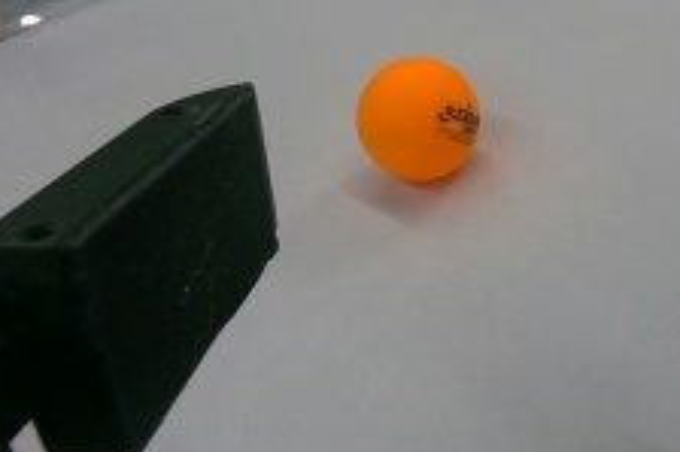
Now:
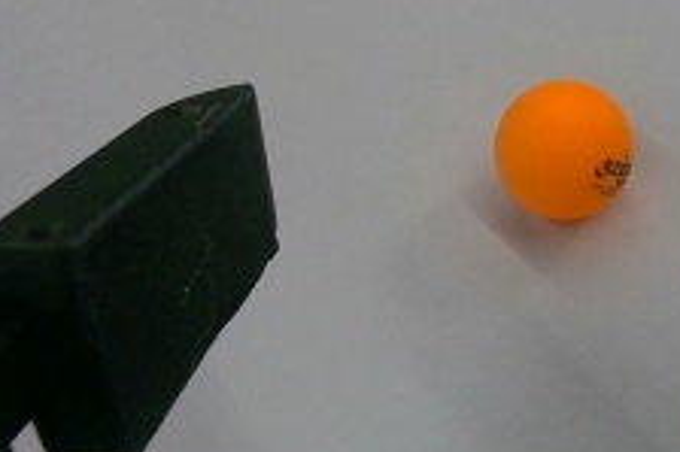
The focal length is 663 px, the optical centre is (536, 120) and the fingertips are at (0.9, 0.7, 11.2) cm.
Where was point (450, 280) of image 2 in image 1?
[329, 249]
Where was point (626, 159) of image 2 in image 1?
[469, 108]
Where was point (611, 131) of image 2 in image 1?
[453, 87]
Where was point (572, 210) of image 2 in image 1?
[430, 166]
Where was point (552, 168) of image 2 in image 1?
[402, 122]
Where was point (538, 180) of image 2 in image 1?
[393, 140]
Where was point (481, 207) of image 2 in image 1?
[357, 190]
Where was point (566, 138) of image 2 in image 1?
[410, 94]
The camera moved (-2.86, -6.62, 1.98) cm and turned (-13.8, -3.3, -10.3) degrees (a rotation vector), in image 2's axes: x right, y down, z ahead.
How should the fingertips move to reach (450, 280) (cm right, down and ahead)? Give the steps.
Same point in image 1: (329, 249)
Lens distortion: small
Without the rotation = (329, 249) rotated by (13.8, 3.3, 10.3) degrees = (367, 53)
Disparity in y = 53 - 280 = -227 px
Pixels from centre = 53 - 120 = -67 px
Depth = (focal length * move down - pixels from centre * move ahead) / disparity = (663 * (-6.62) - (-67) * 1.98) / (-227) = (-4389.06 - (-132.66)) / (-227) = -4256.4 / (-227) = 18.8 cm
Right of the camera = (x - centre x) * depth / focal length = (450 - 536) * 18.8 / 663 = -2.4 cm
Down from the camera = (y - centre y) * depth / focal length = (280 - 120) * 18.8 / 663 = 4.5 cm
From the fingertips = (right, down, depth) - fingertips = (-2.4, 4.5, 18.8) - (0.9, 0.7, 11.2) = (-3.3, 3.8, 7.6) cm
Would closing now pinch that exact spot? no
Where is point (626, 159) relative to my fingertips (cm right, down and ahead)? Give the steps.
Same point in image 1: (469, 108)
Lens distortion: small
Without the rotation = (469, 108) rotated by (13.8, 3.3, 10.3) degrees = (524, -63)
Disparity in y = -63 - 159 = -222 px
Pixels from centre = -63 - 120 = -183 px
Depth = (focal length * move down - pixels from centre * move ahead) / disparity = (663 * (-6.62) - (-183) * 1.98) / (-222) = (-4389.06 - (-362.34)) / (-222) = -4026.72 / (-222) = 18.1 cm
Right of the camera = (x - centre x) * depth / focal length = (626 - 536) * 18.1 / 663 = 2.5 cm
Down from the camera = (y - centre y) * depth / focal length = (159 - 120) * 18.1 / 663 = 1.1 cm
From the fingertips = (right, down, depth) - fingertips = (2.5, 1.1, 18.1) - (0.9, 0.7, 11.2) = (1.6, 0.4, 6.9) cm
Would closing now pinch that exact spot? no
